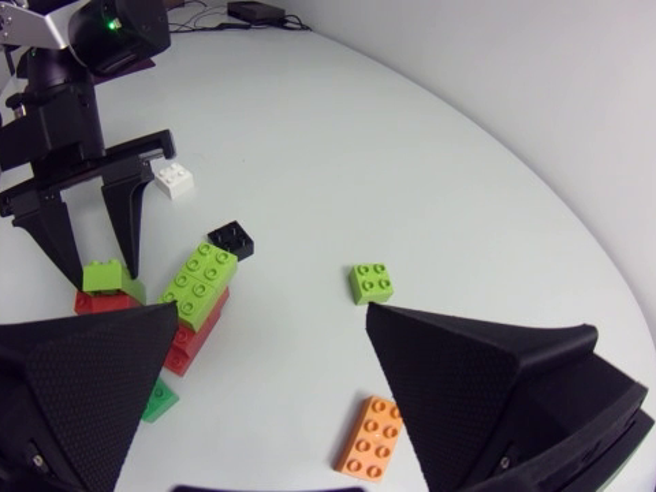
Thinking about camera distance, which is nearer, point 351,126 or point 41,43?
point 41,43

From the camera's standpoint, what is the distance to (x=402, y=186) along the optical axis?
390 millimetres

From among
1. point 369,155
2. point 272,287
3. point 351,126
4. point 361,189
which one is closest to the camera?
point 272,287

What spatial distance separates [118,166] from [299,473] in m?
0.250

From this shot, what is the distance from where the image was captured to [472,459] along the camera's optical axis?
5.2cm

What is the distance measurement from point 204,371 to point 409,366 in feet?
0.597

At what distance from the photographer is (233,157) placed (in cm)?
36.5

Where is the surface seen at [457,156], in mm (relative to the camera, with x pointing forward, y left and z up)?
(474, -220, 144)

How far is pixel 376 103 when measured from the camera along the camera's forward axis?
1.759ft

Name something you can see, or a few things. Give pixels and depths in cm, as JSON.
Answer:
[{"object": "white brick", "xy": [172, 178], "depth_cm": 29.6}, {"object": "black brick", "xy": [231, 239], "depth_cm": 26.8}]

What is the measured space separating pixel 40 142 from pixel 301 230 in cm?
24.6

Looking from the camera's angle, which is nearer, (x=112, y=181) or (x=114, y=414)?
(x=114, y=414)

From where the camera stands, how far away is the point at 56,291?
0.209 metres

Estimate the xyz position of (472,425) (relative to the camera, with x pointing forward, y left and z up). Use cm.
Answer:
(5.6, -3.4, -4.0)

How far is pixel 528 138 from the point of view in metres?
0.527

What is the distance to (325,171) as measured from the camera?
38.0 centimetres

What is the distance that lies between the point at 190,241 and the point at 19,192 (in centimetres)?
16.9

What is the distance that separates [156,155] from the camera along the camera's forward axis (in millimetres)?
188
